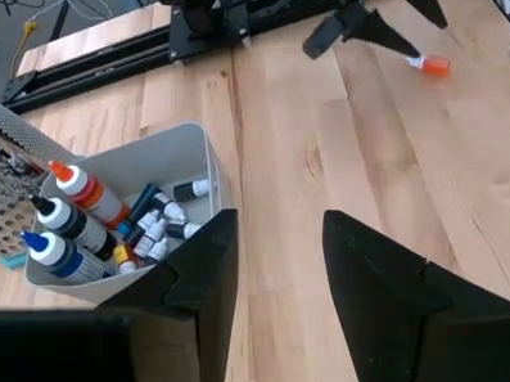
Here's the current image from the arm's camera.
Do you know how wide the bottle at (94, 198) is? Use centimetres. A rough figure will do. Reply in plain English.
A gripper closing on the bottle at (94, 198) needs an opening of about 3 centimeters.
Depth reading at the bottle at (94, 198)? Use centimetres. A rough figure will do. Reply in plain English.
The range from the camera to the bottle at (94, 198) is 44 centimeters.
